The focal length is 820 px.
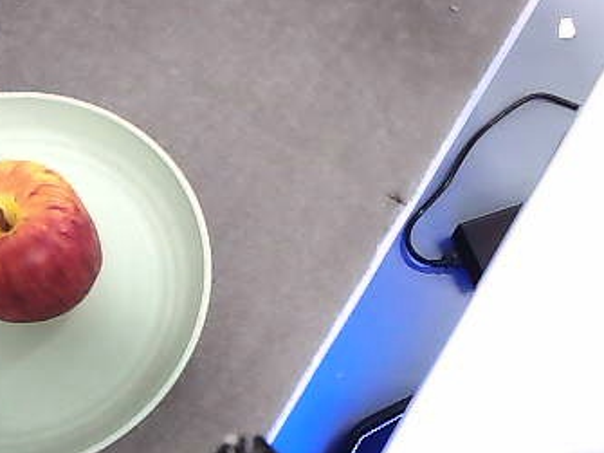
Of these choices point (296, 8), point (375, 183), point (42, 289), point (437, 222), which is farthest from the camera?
point (437, 222)

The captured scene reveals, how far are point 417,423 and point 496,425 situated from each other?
0.129 ft

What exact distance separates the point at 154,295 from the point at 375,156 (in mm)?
148

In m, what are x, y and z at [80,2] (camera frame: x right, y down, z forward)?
(-0.131, -0.132, 0.491)

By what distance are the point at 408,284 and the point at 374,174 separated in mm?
838

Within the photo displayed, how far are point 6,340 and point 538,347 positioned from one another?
0.27m

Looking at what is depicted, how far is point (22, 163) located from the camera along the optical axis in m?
0.37

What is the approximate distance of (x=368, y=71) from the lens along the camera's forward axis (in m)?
0.49

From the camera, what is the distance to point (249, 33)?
49.2 centimetres

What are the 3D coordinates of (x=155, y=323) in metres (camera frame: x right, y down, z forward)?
(-0.074, 0.049, 0.409)

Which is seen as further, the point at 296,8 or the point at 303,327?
the point at 296,8

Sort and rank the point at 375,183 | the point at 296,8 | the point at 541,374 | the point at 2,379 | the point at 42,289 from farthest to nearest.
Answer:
the point at 296,8
the point at 375,183
the point at 541,374
the point at 2,379
the point at 42,289

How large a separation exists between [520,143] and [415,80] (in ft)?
3.19

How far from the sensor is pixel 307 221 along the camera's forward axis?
0.45 m

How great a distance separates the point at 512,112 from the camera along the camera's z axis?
4.672ft

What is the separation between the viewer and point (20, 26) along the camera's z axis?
48.2 cm

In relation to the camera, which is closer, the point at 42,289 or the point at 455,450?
the point at 42,289

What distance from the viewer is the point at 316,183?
457 mm

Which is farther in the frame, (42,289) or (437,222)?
(437,222)

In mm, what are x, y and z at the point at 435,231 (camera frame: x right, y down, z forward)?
(213, 10, 1337)

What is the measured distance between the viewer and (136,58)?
48.0 centimetres

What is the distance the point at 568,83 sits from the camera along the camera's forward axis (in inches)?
57.16

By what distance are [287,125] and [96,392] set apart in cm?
18.4
